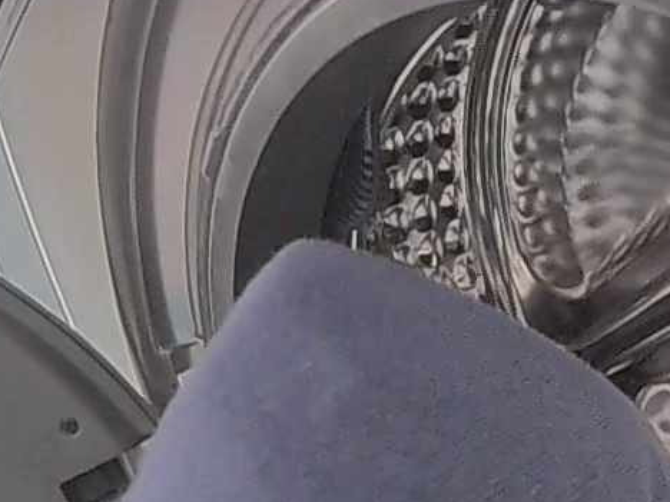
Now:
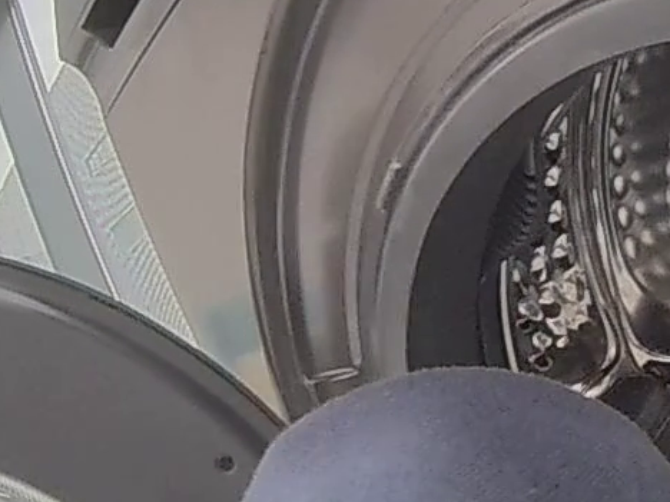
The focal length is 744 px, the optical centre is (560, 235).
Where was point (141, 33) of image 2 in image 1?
[17, 0]
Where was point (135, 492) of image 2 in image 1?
out of view
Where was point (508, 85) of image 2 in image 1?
[304, 51]
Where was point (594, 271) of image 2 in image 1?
[490, 257]
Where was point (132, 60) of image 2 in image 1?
[11, 27]
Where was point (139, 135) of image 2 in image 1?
[18, 102]
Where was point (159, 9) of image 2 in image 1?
out of view
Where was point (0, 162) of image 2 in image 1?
out of view
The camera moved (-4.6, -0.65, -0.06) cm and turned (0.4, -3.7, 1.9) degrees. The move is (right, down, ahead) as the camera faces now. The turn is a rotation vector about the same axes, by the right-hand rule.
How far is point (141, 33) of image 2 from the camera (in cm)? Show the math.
Same point in image 1: (17, 0)
Lens distortion: too large to triangulate
Estimated depth ~ 31.6 cm
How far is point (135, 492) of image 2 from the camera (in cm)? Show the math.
Same point in image 1: out of view, so can't triangulate
Estimated depth ~ 27.0 cm
